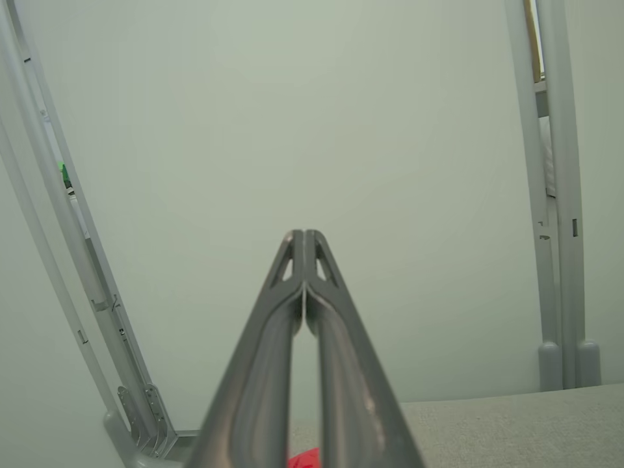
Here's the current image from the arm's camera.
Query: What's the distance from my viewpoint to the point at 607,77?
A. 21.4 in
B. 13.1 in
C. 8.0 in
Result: A
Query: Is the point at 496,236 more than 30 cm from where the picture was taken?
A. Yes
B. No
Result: A
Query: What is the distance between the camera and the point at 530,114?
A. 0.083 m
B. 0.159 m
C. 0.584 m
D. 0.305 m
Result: C
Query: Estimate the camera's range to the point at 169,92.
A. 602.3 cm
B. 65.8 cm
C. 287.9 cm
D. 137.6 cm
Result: B
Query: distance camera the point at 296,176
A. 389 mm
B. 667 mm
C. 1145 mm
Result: B
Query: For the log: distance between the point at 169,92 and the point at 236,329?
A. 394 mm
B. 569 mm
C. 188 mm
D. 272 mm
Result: B
